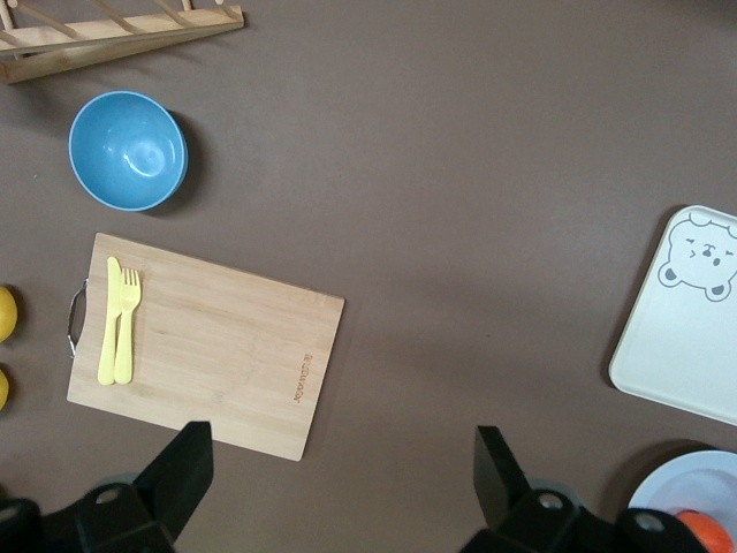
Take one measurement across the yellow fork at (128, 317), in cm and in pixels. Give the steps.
Physical size ≈ 15.4 cm
Edges: (124, 383), (131, 269)
Apparent size = sqrt((131 - 124)^2 + (383 - 269)^2) = 114 px
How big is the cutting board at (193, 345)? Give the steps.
Physical size ≈ 32.3 cm
Edges: (85, 317), (322, 380)
Apparent size = sqrt((322 - 85)^2 + (380 - 317)^2) = 245 px
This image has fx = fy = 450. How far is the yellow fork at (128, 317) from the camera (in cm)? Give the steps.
Depth = focal length * physical size / apparent size = 450 * 15.4 / 114 = 60.8 cm
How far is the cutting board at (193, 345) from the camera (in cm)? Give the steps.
Depth = focal length * physical size / apparent size = 450 * 32.3 / 245 = 59.3 cm
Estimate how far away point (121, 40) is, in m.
0.504
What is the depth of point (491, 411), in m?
0.621
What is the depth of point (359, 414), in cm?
61.9
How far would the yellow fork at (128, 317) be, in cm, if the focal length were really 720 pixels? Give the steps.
Depth = focal length * physical size / apparent size = 720 * 15.4 / 114 = 97.3 cm
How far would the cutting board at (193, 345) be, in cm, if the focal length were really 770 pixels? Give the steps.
Depth = focal length * physical size / apparent size = 770 * 32.3 / 245 = 101.5 cm
